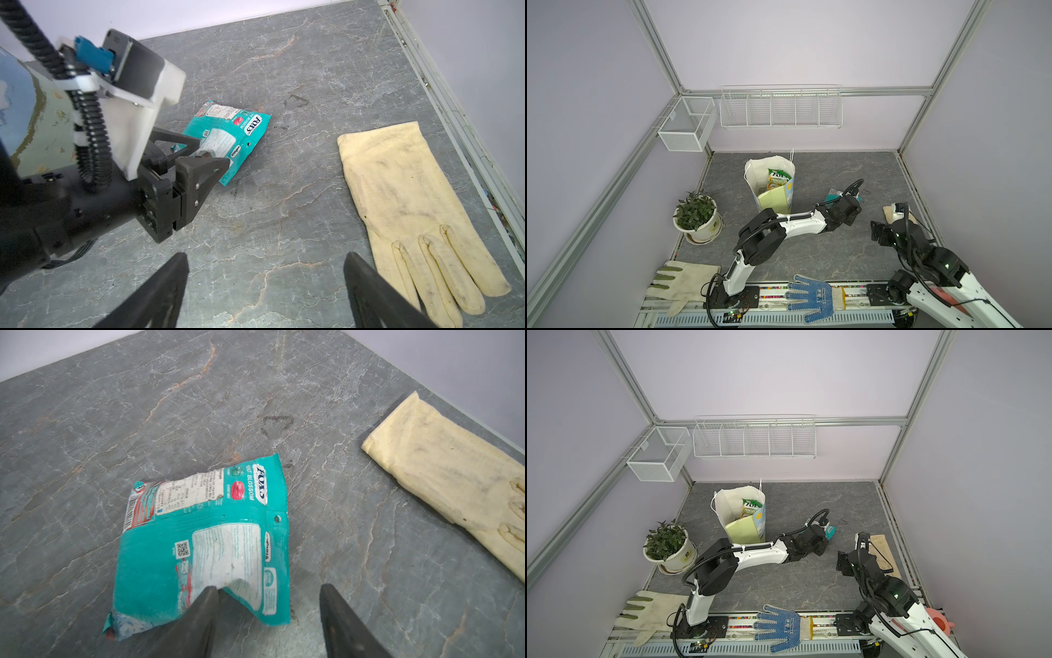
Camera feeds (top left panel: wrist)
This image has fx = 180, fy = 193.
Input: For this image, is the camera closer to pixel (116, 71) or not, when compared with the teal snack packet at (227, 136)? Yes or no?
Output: yes
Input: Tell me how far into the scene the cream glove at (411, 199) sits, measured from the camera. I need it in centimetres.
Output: I'd estimate 25.6 centimetres.
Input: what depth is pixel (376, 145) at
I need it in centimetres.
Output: I'd say 29.6 centimetres.
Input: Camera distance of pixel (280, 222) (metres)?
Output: It's roughly 0.278 metres from the lens.
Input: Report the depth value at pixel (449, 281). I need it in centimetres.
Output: Close to 21.1 centimetres.
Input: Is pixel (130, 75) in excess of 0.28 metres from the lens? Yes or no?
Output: no
